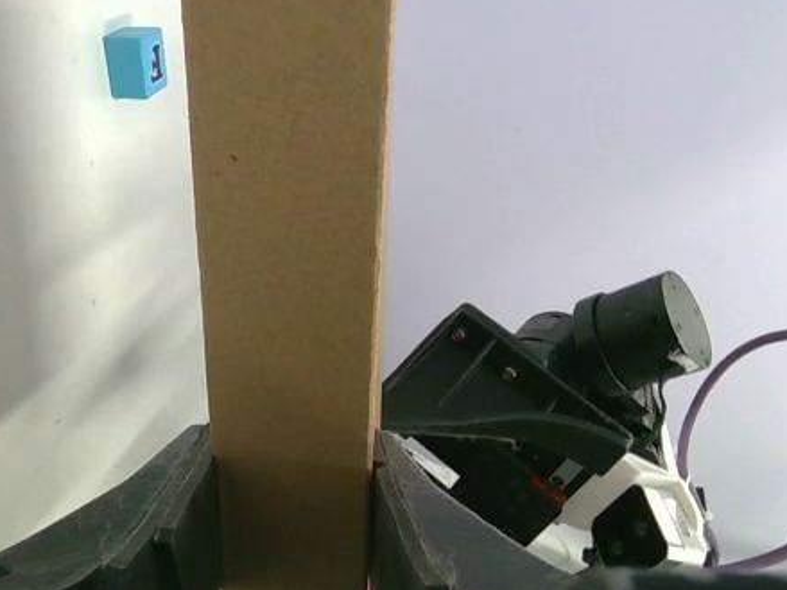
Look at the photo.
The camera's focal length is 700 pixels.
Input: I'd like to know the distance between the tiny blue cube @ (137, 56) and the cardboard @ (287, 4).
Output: Best guess: 28.3cm.
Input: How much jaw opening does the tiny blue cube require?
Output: Looks like 3.0cm.
